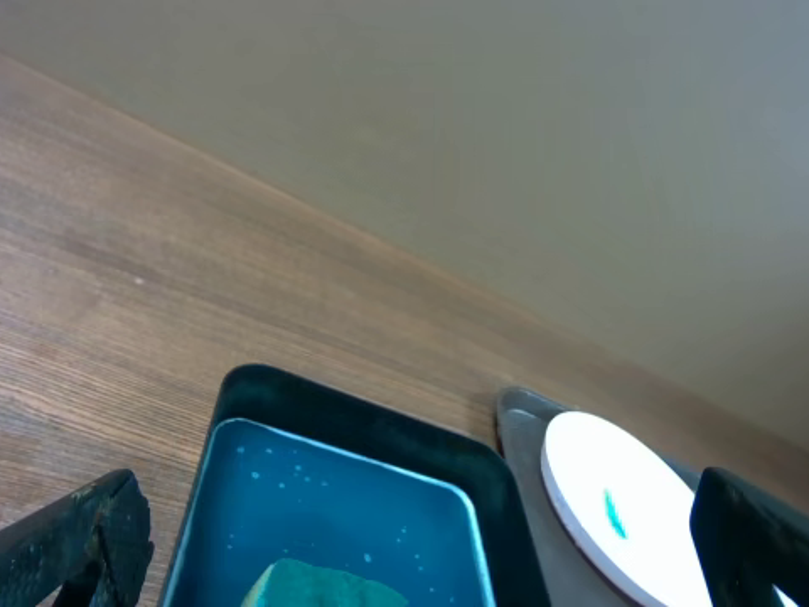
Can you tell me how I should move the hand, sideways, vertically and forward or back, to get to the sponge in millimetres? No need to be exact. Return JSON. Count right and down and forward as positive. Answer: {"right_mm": -50, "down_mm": 128, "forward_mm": 81}
